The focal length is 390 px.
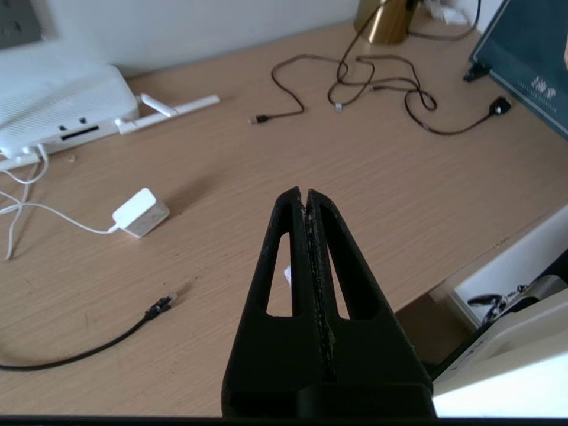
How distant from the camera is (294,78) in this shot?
70.3 cm

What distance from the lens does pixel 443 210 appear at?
0.578 meters

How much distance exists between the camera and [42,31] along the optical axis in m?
0.516

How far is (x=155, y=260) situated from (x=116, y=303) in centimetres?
6.8

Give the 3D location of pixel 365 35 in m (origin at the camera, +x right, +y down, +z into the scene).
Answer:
(0.167, -0.365, 0.797)

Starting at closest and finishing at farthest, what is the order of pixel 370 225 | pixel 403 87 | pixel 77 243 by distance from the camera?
pixel 77 243
pixel 370 225
pixel 403 87

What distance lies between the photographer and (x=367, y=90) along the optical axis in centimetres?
71.3

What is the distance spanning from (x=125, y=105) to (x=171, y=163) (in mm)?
113

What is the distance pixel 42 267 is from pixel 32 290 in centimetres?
2.9

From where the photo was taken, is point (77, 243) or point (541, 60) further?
point (541, 60)

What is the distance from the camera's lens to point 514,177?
0.640 m

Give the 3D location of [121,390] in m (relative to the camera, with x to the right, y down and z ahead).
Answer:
(-0.173, 0.188, 0.394)

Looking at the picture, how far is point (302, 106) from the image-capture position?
2.175ft

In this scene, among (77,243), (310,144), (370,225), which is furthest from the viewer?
(310,144)

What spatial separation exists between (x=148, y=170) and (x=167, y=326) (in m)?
0.229

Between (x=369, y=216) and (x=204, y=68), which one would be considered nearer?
(x=369, y=216)

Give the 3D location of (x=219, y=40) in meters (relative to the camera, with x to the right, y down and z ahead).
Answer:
(-0.118, -0.311, 0.687)

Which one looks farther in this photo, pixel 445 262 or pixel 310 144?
pixel 310 144

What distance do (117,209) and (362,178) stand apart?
0.357m

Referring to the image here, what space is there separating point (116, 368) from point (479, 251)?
1.612ft

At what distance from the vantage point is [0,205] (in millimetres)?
487

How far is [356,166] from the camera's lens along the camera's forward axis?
0.603 m

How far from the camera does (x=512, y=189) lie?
622mm
